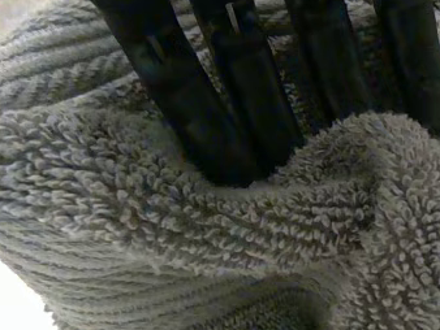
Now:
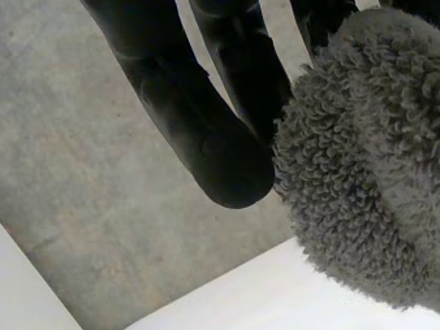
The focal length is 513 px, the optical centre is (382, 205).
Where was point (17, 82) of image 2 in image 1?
out of view
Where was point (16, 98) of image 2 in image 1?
out of view
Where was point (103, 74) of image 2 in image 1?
out of view
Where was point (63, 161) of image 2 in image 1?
out of view
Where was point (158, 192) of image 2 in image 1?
out of view
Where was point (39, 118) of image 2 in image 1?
out of view
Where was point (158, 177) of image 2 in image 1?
out of view
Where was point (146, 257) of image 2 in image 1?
out of view
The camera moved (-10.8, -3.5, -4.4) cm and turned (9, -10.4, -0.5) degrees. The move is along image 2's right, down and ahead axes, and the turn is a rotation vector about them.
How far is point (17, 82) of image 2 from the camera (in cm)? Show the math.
Match in image 1: out of view, so can't triangulate
Estimated depth: about 54.7 cm
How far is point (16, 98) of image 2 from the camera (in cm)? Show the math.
Match in image 1: out of view, so can't triangulate
Estimated depth: about 55.0 cm
